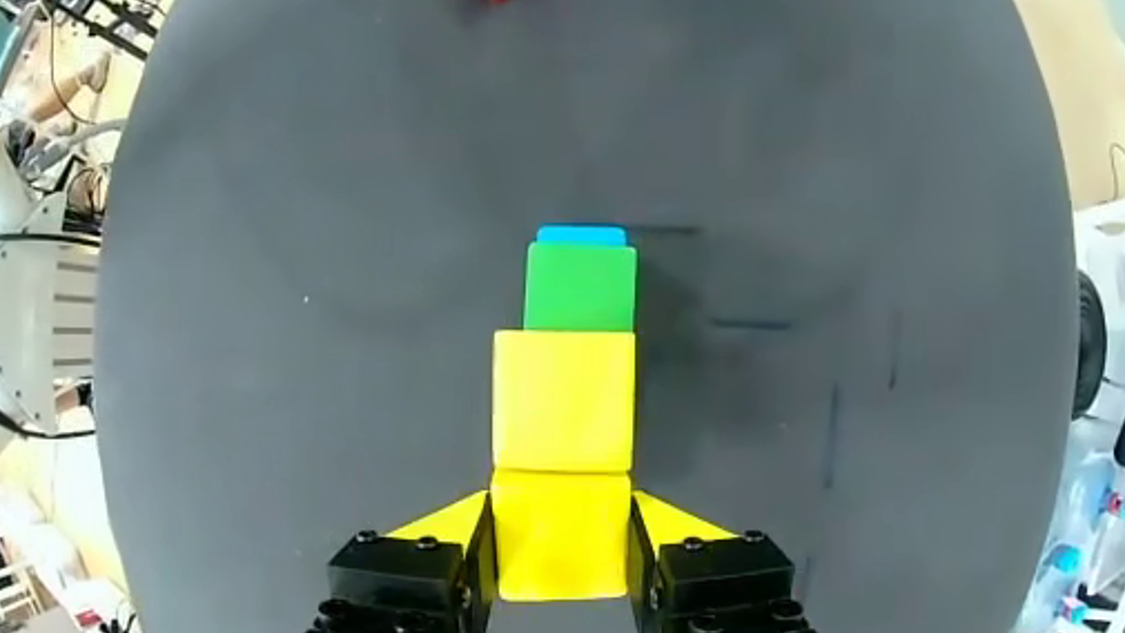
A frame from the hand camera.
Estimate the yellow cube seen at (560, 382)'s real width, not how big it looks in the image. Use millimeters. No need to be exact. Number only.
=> 31
